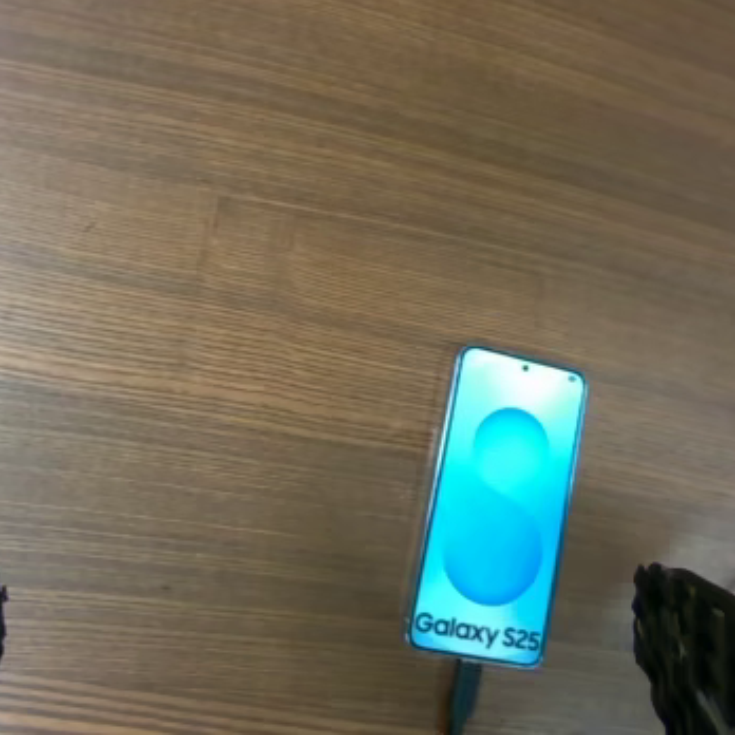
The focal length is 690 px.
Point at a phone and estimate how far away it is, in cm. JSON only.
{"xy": [488, 567], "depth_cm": 32.6}
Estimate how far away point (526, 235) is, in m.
0.36
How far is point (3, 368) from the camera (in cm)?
29.3
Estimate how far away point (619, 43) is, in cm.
38.4
